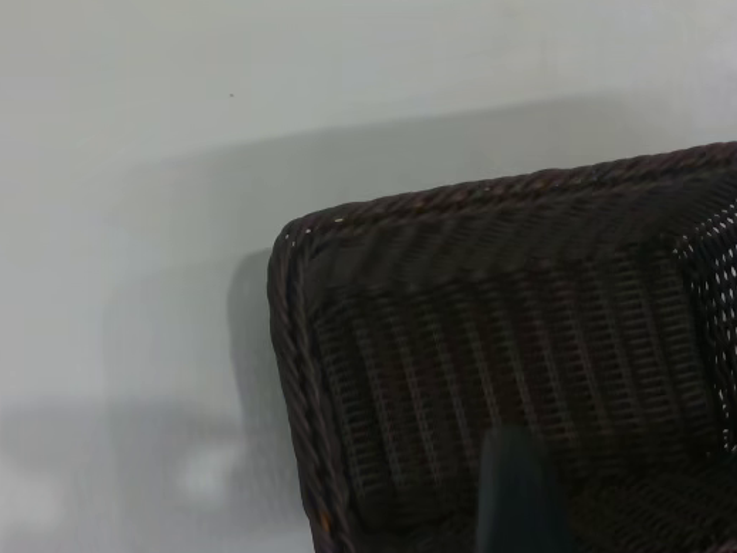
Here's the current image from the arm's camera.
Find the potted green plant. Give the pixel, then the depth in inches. No potted green plant in view, so I can't say.
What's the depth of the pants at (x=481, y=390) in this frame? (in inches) I can't spot any pants.
